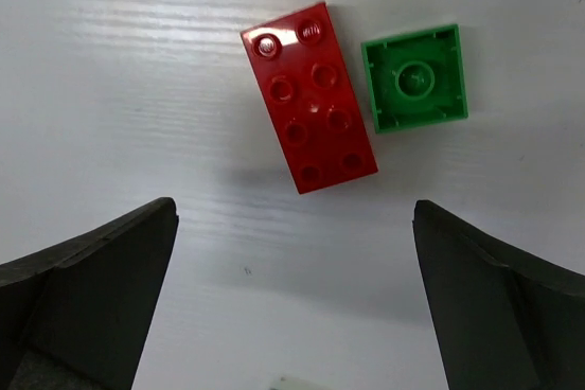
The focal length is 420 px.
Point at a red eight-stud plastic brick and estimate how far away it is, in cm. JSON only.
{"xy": [309, 98], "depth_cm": 14.7}
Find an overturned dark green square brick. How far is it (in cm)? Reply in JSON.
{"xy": [415, 77], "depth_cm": 14.5}
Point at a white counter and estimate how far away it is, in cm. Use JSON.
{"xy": [121, 32], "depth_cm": 16.8}
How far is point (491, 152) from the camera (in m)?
0.16
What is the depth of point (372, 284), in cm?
18.6
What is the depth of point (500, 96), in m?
0.16
